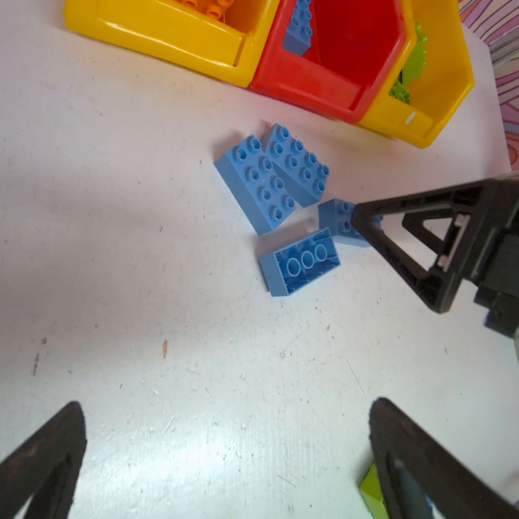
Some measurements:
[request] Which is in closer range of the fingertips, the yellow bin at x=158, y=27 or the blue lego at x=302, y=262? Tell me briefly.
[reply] Pretty sure it's the blue lego.
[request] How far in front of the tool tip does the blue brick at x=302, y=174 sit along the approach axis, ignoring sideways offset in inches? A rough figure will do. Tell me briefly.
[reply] Approximately 7 inches.
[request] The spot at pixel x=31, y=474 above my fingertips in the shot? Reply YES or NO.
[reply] NO.
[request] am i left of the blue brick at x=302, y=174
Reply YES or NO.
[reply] YES
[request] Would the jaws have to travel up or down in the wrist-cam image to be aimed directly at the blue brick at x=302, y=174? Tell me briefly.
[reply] Go up.
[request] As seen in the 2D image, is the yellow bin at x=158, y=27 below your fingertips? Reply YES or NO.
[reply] NO.
